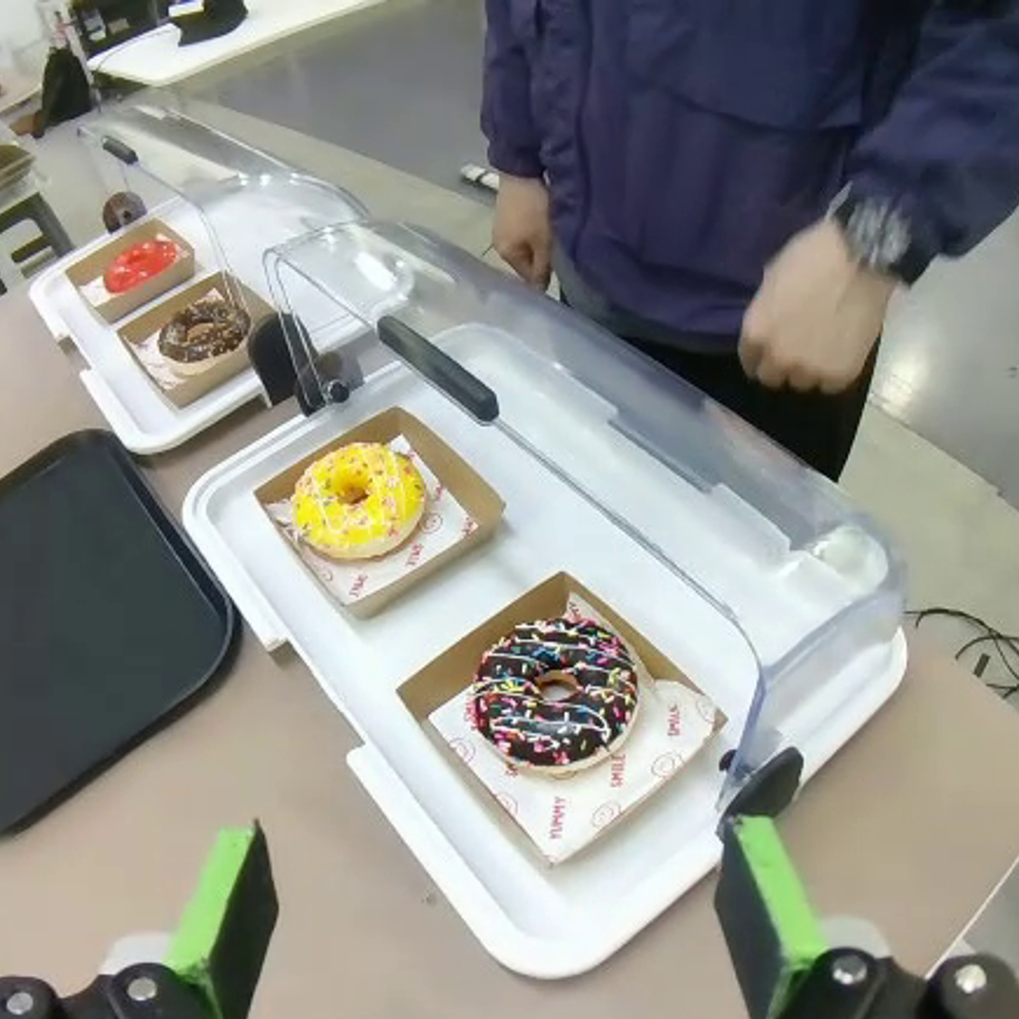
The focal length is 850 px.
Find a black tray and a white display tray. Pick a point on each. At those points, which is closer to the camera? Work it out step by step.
Black tray: pixel (57, 614), depth ≈ 63.1 cm
White display tray: pixel (546, 919), depth ≈ 40.4 cm
Compare the depths: 40.4 < 63.1
Closer: white display tray
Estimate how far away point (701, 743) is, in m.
0.428
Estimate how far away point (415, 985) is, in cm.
40.9
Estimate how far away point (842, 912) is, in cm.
37.4
